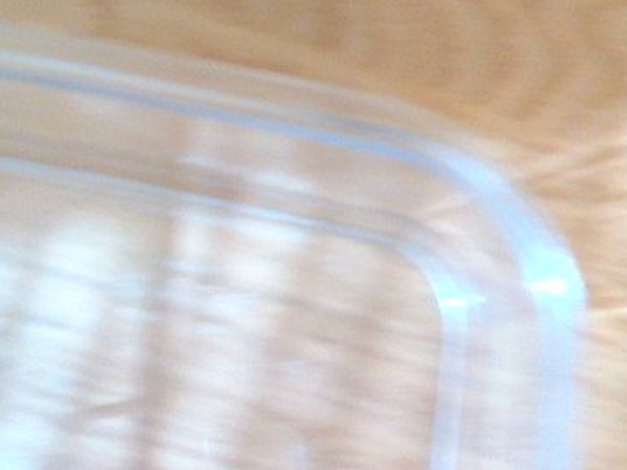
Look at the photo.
How far away from the viewer does pixel (126,249) sit?
Options: 29.1 centimeters | 13.4 centimeters
29.1 centimeters
In three-dimensional space, how far apart are pixel (83,206) and pixel (354,223)?
Options: 1.5 centimeters | 4.4 centimeters | 2.5 centimeters | 7.6 centimeters
7.6 centimeters
Estimate, in the real 3D scene, the distance from pixel (11,322) to pixel (126,249).
Options: 16.7 centimeters | 3.7 centimeters | 1.7 centimeters | 7.8 centimeters
3.7 centimeters
In this image, is pixel (263,334) over 41 centimeters away from the camera?
Options: No | Yes
No
pixel (83,206) further than 10 centimeters from cam
Options: Yes | No
Yes
Quick one: depth of pixel (11,322)?
Options: 71.9 centimeters | 45.6 centimeters | 113.4 centimeters | 28.9 centimeters
28.9 centimeters
What distance is pixel (557,16) from the camera at?
Options: 19.6 centimeters | 30.9 centimeters
30.9 centimeters
